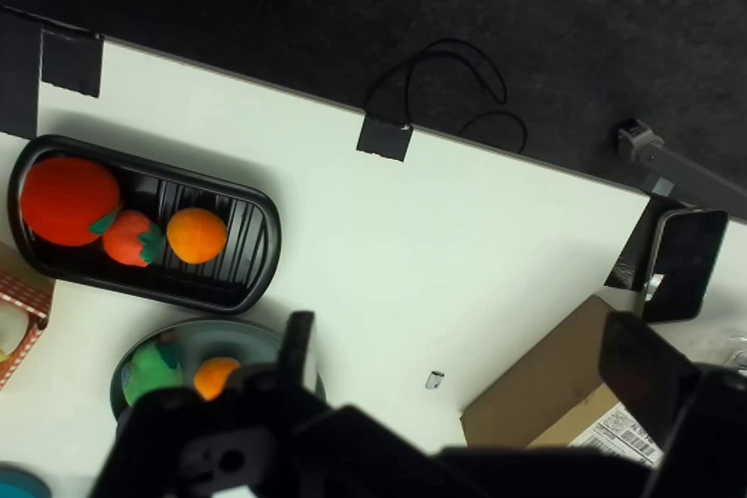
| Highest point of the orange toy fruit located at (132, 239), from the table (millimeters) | 46 |
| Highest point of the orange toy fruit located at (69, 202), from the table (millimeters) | 72 |
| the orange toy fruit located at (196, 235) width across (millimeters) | 55 |
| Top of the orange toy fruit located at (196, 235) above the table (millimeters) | 42 |
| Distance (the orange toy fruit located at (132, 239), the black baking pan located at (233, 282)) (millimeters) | 119 |
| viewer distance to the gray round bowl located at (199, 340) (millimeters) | 624 |
